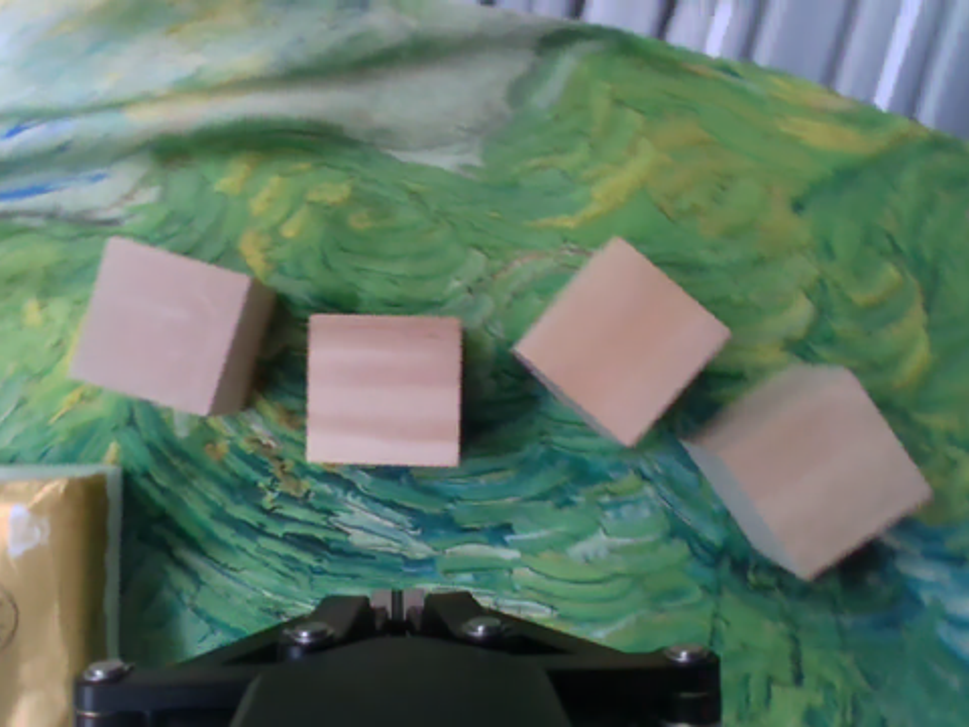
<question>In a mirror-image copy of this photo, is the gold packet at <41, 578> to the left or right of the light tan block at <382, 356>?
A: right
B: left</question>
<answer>A</answer>
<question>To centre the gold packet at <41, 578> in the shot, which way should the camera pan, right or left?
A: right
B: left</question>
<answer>B</answer>
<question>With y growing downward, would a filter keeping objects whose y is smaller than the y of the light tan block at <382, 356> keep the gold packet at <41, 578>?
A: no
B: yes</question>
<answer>A</answer>
